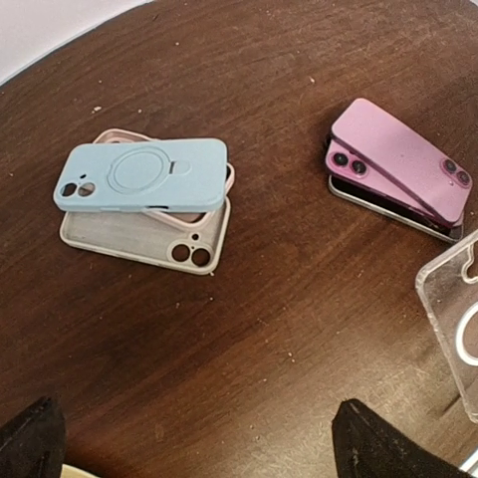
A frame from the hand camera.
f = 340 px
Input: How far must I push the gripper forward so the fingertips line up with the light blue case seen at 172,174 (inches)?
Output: I'd say 8.3in.
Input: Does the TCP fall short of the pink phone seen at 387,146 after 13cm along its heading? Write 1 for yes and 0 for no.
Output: 1
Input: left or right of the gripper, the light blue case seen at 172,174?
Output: That's left.
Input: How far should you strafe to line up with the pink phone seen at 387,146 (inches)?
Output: About 6.8in to the right.
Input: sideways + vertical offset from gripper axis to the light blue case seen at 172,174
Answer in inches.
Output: Shift 0.9in to the left and 1.2in up.
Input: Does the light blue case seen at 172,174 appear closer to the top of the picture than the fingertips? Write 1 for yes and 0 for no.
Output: 1.
